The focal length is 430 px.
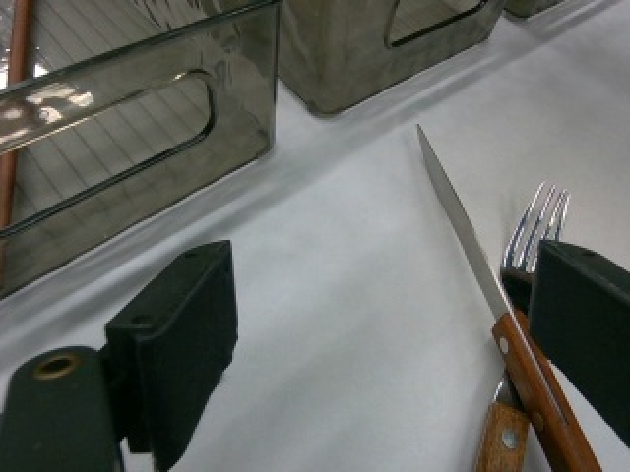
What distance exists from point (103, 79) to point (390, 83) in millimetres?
157

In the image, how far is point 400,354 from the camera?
0.160 metres

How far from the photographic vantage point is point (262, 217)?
187 millimetres

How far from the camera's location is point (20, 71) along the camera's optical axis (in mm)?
211

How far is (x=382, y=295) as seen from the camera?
0.172 m

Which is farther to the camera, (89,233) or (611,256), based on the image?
(611,256)

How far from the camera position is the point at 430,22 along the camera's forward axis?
27.5cm

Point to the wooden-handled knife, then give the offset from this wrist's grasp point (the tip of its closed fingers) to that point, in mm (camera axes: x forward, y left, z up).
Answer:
(469, 258), offset (72, -49, -3)

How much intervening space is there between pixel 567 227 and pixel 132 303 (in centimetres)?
20.0

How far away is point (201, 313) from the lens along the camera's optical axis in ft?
0.260

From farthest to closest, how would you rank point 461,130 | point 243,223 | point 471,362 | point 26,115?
1. point 461,130
2. point 243,223
3. point 471,362
4. point 26,115

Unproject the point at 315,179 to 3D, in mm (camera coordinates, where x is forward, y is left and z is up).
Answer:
(200, -1, 26)

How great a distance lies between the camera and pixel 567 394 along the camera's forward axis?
0.513 ft

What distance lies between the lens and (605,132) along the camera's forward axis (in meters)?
0.240

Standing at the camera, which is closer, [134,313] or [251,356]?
[134,313]

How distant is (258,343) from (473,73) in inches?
8.16

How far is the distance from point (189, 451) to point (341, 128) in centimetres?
15.7

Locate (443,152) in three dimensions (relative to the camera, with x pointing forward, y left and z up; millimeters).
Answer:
(218, -68, 44)
